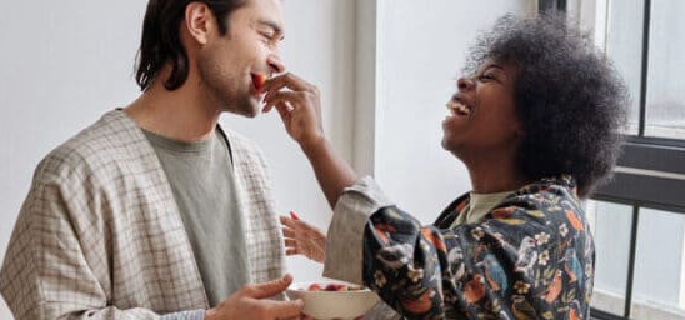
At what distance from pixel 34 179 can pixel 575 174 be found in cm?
91

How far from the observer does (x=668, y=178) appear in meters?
2.43

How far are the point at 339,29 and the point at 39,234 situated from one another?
1.64m

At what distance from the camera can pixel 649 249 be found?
2.56 metres

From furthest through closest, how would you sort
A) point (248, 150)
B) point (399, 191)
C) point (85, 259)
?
point (399, 191) > point (248, 150) > point (85, 259)

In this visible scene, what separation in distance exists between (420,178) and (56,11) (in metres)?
1.17

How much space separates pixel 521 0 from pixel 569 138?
146 cm

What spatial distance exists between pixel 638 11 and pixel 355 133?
2.97ft

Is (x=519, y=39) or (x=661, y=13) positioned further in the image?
(x=661, y=13)

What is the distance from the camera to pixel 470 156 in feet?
5.43

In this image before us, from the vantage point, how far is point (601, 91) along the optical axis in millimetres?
1591

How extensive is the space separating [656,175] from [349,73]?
943 mm

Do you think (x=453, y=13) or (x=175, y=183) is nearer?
(x=175, y=183)

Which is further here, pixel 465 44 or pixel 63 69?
pixel 465 44

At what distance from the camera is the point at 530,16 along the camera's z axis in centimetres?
176

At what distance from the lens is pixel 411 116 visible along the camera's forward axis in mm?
2741

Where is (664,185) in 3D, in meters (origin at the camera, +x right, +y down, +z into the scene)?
(0.88, 0.07, 2.43)

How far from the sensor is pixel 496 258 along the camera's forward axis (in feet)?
4.26

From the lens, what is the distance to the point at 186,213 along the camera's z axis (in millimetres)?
1348

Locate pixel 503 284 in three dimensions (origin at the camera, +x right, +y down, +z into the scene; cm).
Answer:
(23, 18, 129)

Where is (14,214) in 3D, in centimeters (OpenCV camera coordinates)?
(-81, 13, 224)

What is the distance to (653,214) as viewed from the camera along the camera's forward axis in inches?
99.6

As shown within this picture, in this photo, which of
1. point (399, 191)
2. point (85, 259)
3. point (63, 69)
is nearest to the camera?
point (85, 259)
